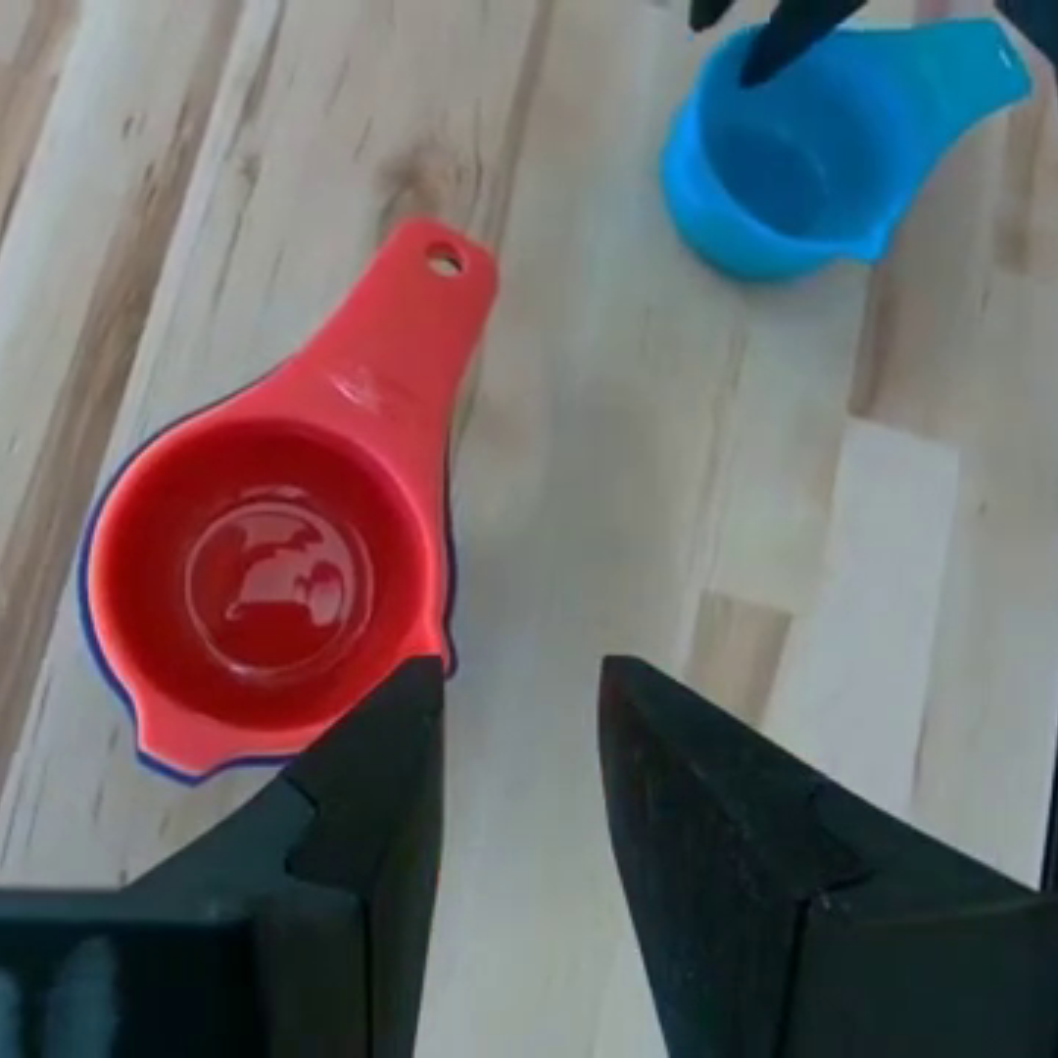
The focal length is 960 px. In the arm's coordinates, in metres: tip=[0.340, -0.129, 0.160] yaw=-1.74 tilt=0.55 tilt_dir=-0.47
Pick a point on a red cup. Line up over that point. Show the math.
Red cup: at (271, 583)
Going straight down, the gripper lands at: (377, 706)
Error right in the picture ≈ -0.031 m
Error up in the picture ≈ 0.032 m
Picture right, in the arm's axes = (cos(yaw), sin(yaw)) = (cos(-1.74), sin(-1.74)) = (-0.168, -0.986)
Picture up, in the arm's axes = (-sin(yaw), cos(yaw)) = (0.986, -0.168)
Move = error right * picture right + error up * picture up = -0.031 * (-0.168, -0.986) + 0.032 * (0.986, -0.168) = (0.037, 0.025) m
Target = tip + move = (0.340, -0.129) + (0.037, 0.025) = (0.377, -0.104) m
Length of the move = sqrt(0.037^2 + 0.025^2) = 0.045 m
Lined up to begin with (within 0.02 m)? 0.045 >= 0.02, so no
